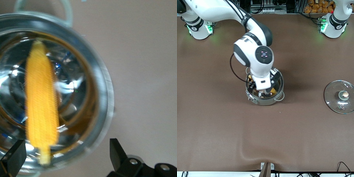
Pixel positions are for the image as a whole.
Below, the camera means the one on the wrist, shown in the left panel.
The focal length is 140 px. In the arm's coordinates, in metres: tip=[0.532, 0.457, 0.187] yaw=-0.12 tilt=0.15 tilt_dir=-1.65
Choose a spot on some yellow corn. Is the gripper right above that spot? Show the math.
Yellow corn: pixel (41, 107)
Spot straight below the gripper: (71, 93)
Offset right in the image ≈ -0.047 m
Offset up in the image ≈ 0.010 m (measured in the arm's xy plane; from this camera angle, the point appears below the landing spot)
Image right, in the arm's axes = (cos(yaw), sin(yaw)) = (cos(-0.12), sin(-0.12)) = (0.993, -0.120)
Image up, in the arm's axes = (-sin(yaw), cos(yaw)) = (0.120, 0.993)
Move = offset right * image right + offset up * image up = -0.047 * (0.993, -0.120) + 0.010 * (0.120, 0.993) = (-0.045, 0.016) m
Goal = tip + move = (0.532, 0.457) + (-0.045, 0.016) = (0.487, 0.473) m
Length of the move = sqrt((-0.045)^2 + 0.016^2) = 0.048 m
Lined up (within 0.02 m)? 0.048 >= 0.02, so no
